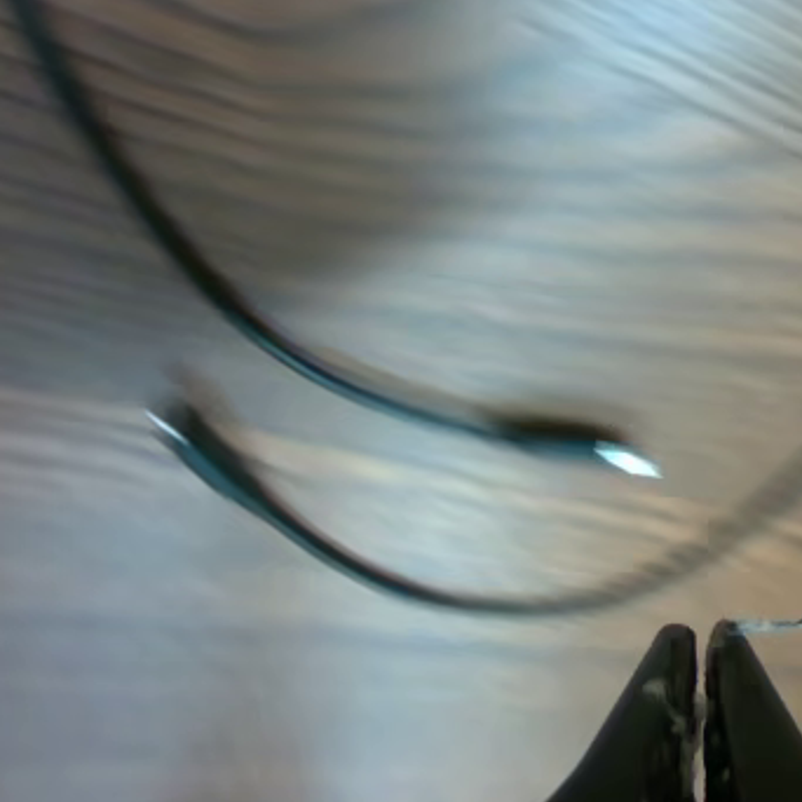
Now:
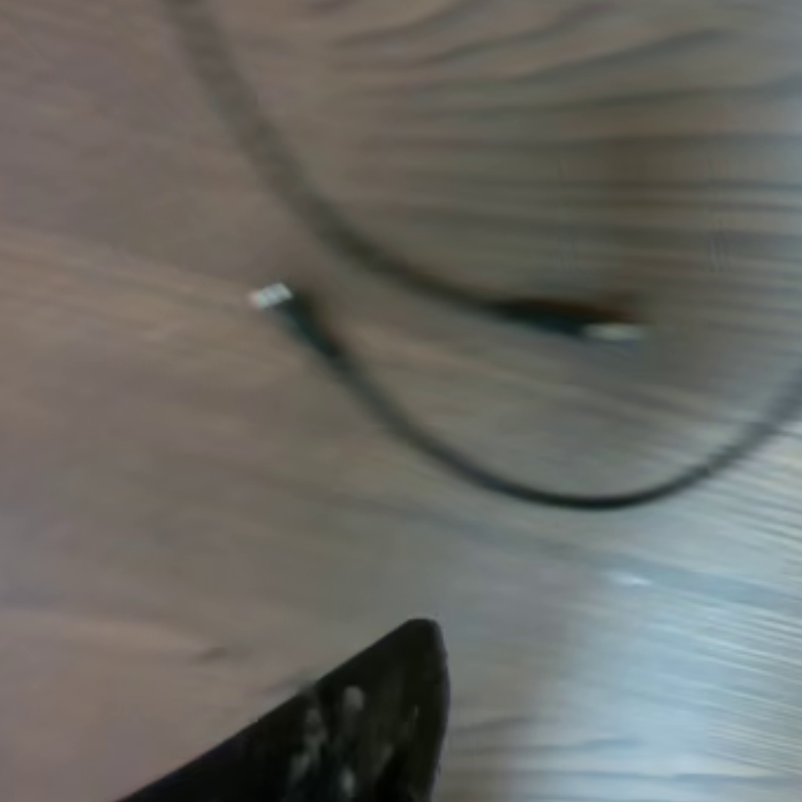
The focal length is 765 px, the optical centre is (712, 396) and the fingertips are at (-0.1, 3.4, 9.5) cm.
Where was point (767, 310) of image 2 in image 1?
[756, 426]
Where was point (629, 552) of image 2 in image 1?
[594, 646]
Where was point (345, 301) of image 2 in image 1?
[243, 413]
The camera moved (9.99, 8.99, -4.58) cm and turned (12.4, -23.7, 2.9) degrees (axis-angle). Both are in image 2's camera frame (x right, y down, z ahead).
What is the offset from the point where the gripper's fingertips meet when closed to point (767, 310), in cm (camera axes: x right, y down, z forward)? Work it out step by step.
Match in image 1: (756, 426)
Lens distortion: small
Corrected for the turn = (756, 426) rotated by (-12.4, 23.7, -2.9) degrees = (1117, 601)
Shift in x = 1117 − 767 = 350 px
Pixels from centre = 1117 − 712 = 405 px
Depth = (focal length × move right − pixels from centre × move ahead) ÷ shift = (765 × 9.99 − 405 × (-4.58)) ÷ 350 = (7642.35 − (-1854.9)) ÷ 350 = 9497.25 ÷ 350 = 27.1 cm
Right of the camera = (x − centre x) × depth ÷ focal length = (767 − 712) × 27.1 ÷ 765 = 1.9 cm
Down from the camera = (y − centre y) × depth ÷ focal length = (310 − 396) × 27.1 ÷ 765 = -3.0 cm
From the fingertips = (right, down, depth) − fingertips = (1.9, -3.0, 27.1) − (-0.1, 3.4, 9.5) = (2.0, -6.4, 17.6) cm
Is that point where the fingertips would close? no
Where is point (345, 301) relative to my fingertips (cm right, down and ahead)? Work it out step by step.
Match in image 1: (243, 413)
Lens distortion: small
Corrected for the turn = (243, 413) rotated by (-12.4, 23.7, -2.9) degrees = (606, 584)
Shift in y = 584 − 301 = 283 px
Pixels from centre = 584 − 396 = 188 px
Depth = (focal length × move down − pixels from centre × move ahead) ÷ shift = (765 × 8.99 − 188 × (-4.58)) ÷ 283 = (6877.35 − (-861.04)) ÷ 283 = 7738.39 ÷ 283 = 27.3 cm
Right of the camera = (x − centre x) × depth ÷ focal length = (345 − 712) × 27.3 ÷ 765 = -13.1 cm
Down from the camera = (y − centre y) × depth ÷ focal length = (301 − 396) × 27.3 ÷ 765 = -3.4 cm
From the fingertips = (right, down, depth) − fingertips = (-13.1, -3.4, 27.3) − (-0.1, 3.4, 9.5) = (-13.0, -6.8, 17.8) cm
Is that point where the fingertips would close? no
